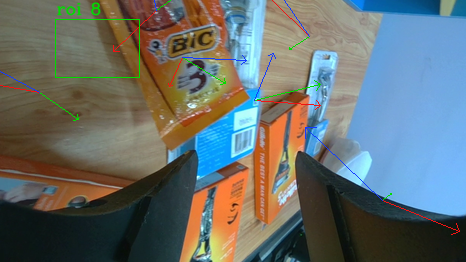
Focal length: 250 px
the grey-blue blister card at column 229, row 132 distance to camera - 22 centimetres
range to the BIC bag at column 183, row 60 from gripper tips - 7 centimetres
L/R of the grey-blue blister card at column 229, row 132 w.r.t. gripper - left
